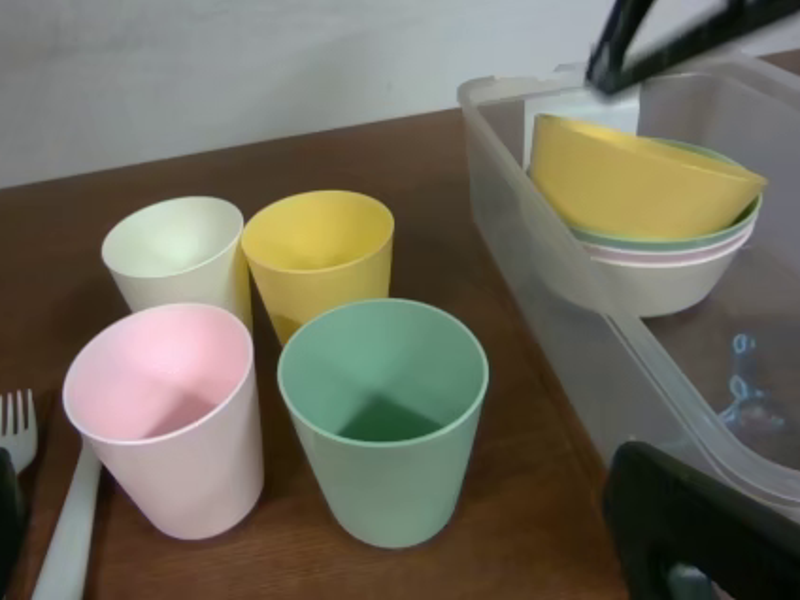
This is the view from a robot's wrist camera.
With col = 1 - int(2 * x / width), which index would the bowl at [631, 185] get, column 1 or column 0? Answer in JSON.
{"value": "column 0"}

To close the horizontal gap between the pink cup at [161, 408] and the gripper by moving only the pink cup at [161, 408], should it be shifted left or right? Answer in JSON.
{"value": "right"}

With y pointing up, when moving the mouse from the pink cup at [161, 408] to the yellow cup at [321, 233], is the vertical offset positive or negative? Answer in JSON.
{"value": "positive"}

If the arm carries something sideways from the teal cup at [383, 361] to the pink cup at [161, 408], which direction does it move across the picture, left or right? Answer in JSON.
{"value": "left"}

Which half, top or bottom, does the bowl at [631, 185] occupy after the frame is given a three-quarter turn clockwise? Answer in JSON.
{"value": "top"}

